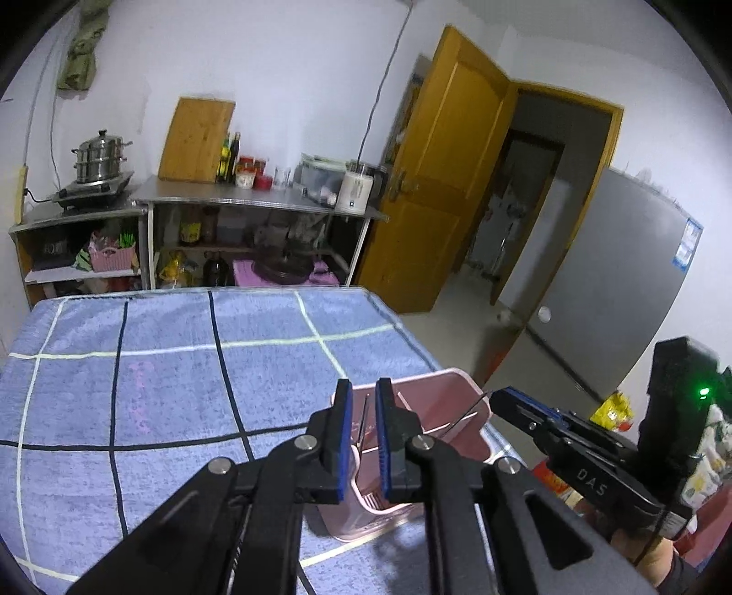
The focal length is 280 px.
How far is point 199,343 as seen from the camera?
0.368 m

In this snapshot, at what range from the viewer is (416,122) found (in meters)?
1.188

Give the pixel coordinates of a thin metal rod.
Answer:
(363, 422)

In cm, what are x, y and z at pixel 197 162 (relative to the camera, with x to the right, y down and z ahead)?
(-80.3, -74.4, 105.6)

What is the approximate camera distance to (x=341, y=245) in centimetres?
162.6

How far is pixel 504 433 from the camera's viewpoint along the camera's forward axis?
114.7 cm

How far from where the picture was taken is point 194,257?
52.15 inches

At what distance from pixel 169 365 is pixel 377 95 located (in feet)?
5.719

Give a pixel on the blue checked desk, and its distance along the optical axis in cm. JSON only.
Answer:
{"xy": [160, 366], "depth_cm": 30.7}

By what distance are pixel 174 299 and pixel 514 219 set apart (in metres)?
4.091

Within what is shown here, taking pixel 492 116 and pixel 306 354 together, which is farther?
pixel 492 116

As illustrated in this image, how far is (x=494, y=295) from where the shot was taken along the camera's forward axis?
116.73 inches

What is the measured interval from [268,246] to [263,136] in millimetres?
615

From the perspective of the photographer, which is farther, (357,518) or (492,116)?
(492,116)

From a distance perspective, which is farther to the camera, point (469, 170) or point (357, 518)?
point (469, 170)

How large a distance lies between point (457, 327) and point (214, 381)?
211.9cm

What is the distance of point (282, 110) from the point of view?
1.157 metres

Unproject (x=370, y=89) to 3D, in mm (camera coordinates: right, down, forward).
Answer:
(53, -1330, 1273)

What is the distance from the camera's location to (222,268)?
1.403m
